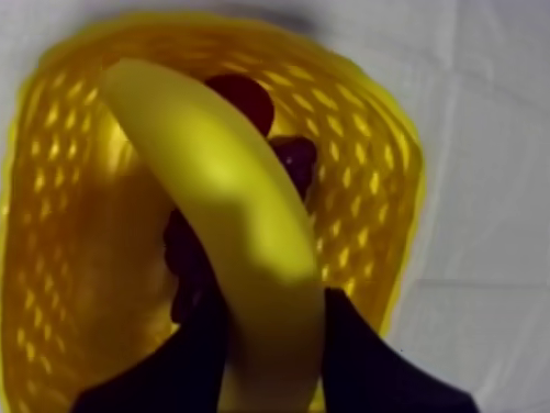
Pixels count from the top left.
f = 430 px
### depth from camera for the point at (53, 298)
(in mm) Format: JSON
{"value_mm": 197}

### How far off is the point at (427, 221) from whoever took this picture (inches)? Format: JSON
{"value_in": 12.3}

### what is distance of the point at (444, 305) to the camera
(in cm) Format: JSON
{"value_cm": 33.4}

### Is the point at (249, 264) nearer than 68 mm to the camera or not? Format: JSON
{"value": false}

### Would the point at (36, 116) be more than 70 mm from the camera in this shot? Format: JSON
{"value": true}

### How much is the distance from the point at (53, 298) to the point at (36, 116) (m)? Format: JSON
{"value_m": 0.102}

